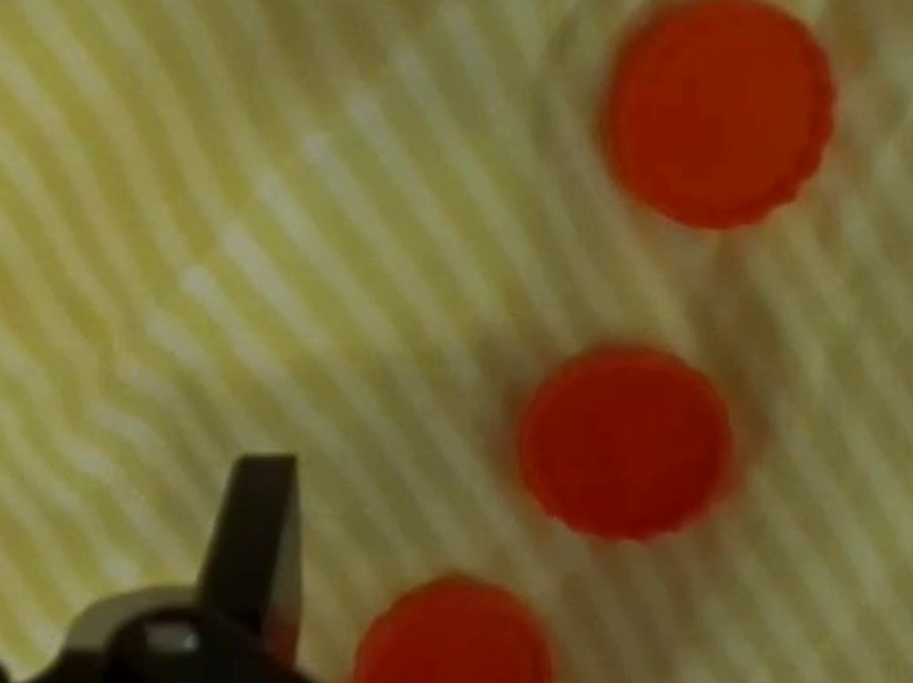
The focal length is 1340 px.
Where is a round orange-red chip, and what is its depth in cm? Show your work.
Pixel: (720, 117)
Opposite edges: (605, 112), (833, 112)
Span in the image = 833 − 605 = 228 px
Physical span ≈ 3.0 cm
Distance = focal length × physical span ÷ span in the image = 1340 × 3.0 ÷ 228 = 17.6 cm
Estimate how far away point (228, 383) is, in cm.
19.1
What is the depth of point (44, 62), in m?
0.178
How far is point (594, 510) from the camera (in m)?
0.196
